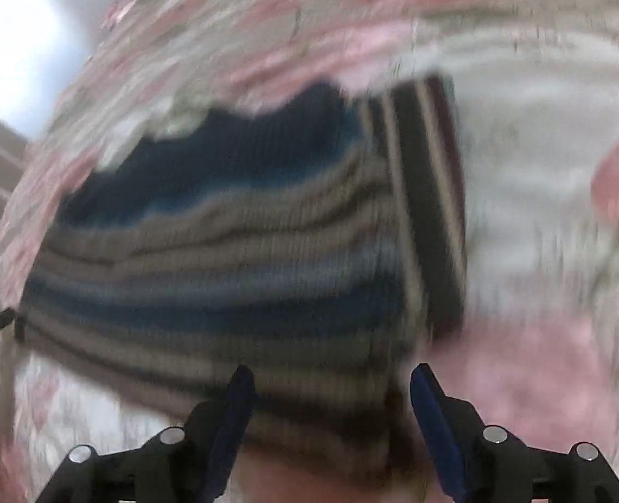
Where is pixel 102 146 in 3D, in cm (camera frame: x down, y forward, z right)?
(-17.1, 43.2, -32.6)

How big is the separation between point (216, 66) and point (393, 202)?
0.368 m

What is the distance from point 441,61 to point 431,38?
41 mm

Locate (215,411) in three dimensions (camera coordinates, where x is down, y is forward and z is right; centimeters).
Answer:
(4.6, 8.7, -2.8)

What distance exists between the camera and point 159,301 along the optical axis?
26.0cm

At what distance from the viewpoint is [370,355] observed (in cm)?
16.0

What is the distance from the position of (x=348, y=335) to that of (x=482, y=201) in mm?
108

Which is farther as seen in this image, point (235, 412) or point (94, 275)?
point (94, 275)

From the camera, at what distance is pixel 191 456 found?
6.8 cm

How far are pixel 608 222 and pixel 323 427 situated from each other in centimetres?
19.3

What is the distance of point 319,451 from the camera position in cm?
15.2

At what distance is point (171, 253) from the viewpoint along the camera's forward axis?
0.888 ft

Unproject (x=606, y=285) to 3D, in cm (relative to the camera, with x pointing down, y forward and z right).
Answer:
(1.2, 11.5, 14.5)

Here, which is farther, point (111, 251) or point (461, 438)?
point (111, 251)

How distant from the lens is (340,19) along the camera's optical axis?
1.070 feet

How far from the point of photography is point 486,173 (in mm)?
176

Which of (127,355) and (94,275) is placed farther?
(94,275)

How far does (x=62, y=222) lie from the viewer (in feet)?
1.351

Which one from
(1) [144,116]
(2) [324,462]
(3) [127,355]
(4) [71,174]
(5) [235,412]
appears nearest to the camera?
(5) [235,412]

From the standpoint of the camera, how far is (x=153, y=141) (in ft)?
1.235

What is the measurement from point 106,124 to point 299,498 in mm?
621

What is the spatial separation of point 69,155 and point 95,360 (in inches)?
19.13

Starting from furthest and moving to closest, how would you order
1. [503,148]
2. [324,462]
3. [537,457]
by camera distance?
[503,148], [324,462], [537,457]
